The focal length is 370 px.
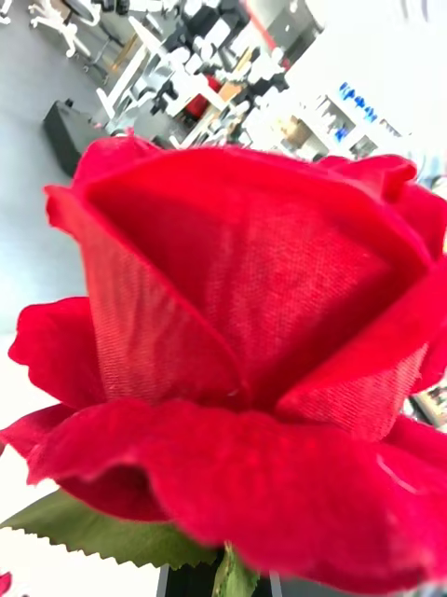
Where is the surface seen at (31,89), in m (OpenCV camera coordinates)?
(-1.473, -1.624, 2.795)

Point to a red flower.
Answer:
[242,354]

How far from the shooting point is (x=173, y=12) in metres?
2.397

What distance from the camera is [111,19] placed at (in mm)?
4482

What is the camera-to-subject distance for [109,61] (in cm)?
469.1

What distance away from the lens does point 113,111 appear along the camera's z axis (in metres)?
3.782

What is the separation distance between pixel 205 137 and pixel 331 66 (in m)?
3.293

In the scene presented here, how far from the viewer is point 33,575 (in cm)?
36.5

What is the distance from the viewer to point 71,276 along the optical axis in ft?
6.015

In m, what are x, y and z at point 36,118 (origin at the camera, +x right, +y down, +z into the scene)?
(-1.308, -1.274, 2.560)

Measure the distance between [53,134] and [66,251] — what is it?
1.050 meters

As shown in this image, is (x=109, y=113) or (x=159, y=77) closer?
(x=159, y=77)

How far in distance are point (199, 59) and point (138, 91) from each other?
48.3 centimetres

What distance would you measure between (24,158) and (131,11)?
48.30 inches

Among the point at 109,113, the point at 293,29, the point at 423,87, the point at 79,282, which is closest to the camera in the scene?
the point at 79,282

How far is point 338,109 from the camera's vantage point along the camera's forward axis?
579.5 cm

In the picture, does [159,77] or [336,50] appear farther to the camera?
[336,50]

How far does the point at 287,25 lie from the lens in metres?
5.762
